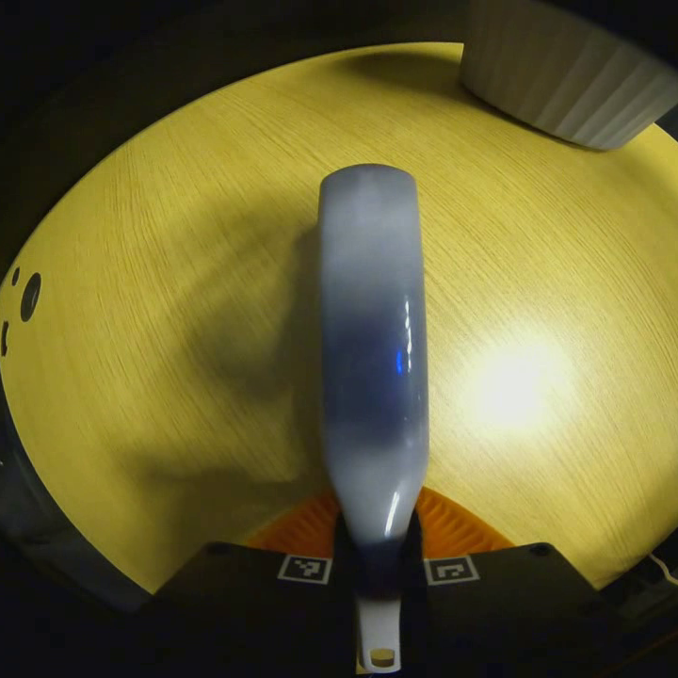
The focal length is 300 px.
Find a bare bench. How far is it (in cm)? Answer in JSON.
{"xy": [156, 282], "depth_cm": 13.2}
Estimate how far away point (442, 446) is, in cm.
13.3
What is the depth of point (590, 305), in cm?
14.4
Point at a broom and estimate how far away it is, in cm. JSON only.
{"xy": [371, 330], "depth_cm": 9.4}
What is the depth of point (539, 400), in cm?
13.7
